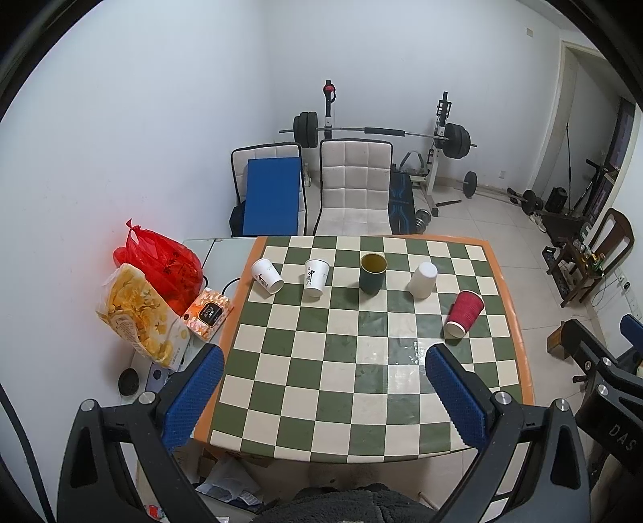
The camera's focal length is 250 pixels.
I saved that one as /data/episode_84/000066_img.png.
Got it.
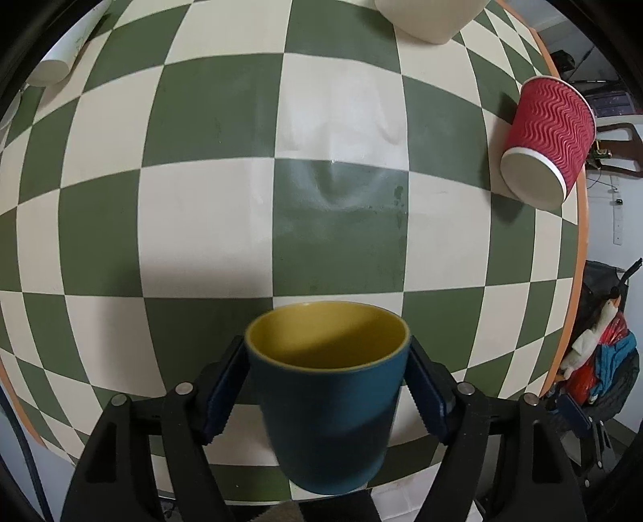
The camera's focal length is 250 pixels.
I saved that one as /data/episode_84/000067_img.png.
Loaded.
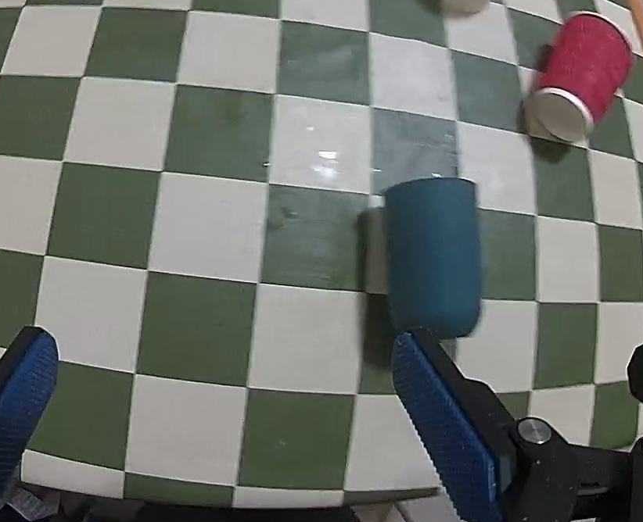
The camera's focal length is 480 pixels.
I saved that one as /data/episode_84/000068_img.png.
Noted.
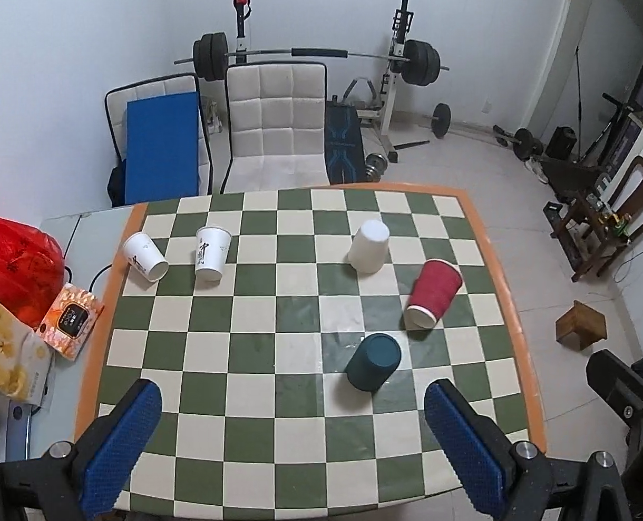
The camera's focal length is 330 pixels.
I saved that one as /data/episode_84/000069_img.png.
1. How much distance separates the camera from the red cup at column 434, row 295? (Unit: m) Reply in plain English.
About 0.552 m.
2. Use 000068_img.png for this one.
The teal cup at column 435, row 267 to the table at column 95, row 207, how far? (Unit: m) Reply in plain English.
Around 0.244 m, point to point.
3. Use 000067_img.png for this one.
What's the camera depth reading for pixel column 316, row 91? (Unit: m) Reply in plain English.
Pixel column 316, row 91 sits about 0.113 m away.
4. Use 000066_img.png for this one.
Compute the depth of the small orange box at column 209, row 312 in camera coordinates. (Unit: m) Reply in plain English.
0.612 m, roughly.
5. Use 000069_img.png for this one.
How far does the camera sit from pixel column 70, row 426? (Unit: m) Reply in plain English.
Approximately 0.391 m.
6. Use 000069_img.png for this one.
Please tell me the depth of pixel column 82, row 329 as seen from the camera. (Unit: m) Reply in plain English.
The camera is 0.479 m from pixel column 82, row 329.
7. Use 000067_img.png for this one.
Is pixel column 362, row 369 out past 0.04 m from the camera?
Yep.
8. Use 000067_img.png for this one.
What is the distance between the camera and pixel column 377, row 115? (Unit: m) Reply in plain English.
0.123 m.
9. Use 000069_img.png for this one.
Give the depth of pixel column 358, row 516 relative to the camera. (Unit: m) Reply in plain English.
The depth is 0.875 m.
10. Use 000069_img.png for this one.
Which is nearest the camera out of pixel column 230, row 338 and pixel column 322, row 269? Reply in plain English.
Pixel column 230, row 338, by the look of it.
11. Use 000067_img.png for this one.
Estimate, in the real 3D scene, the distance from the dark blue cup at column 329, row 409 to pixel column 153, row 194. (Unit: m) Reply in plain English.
roughly 0.132 m
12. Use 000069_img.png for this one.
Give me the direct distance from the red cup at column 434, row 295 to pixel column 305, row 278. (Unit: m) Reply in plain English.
0.245 m
